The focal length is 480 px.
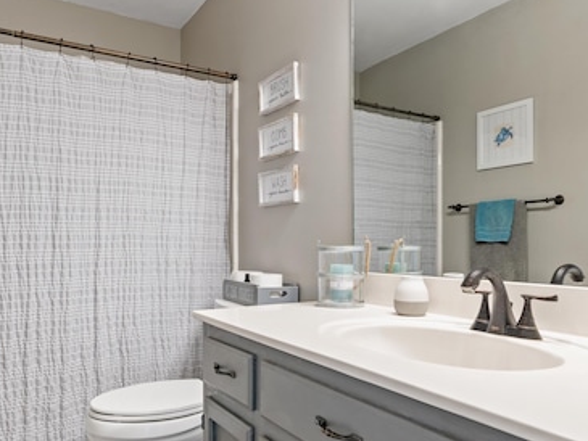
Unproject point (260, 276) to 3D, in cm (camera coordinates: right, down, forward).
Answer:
(-15, 25, 207)

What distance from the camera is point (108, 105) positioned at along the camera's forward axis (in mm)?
2282

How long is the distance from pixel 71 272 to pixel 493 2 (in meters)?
1.93

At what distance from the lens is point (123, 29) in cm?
319

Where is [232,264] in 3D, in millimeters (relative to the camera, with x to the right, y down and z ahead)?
(-331, 245, 2585)

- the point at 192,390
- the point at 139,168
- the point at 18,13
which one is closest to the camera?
the point at 192,390

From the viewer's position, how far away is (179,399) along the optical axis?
72.0 inches

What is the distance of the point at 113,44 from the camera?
3145 mm

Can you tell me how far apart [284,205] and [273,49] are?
74 cm

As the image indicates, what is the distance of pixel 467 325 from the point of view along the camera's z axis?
124 cm

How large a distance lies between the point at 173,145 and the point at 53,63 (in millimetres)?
619

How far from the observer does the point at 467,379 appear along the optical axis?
2.39 ft

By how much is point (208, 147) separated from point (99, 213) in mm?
655

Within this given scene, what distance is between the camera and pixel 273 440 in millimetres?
1100

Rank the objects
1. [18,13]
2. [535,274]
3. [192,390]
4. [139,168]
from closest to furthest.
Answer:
[535,274], [192,390], [139,168], [18,13]

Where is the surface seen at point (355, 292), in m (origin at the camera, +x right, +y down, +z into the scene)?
(0.21, 0.25, 1.65)

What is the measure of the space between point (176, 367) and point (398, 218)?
142 centimetres

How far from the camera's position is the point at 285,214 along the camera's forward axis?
2186 mm

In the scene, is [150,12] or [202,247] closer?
[202,247]

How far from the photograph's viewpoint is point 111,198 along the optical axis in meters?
2.25

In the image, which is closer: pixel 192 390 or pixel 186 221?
pixel 192 390

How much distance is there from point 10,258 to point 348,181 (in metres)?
1.45
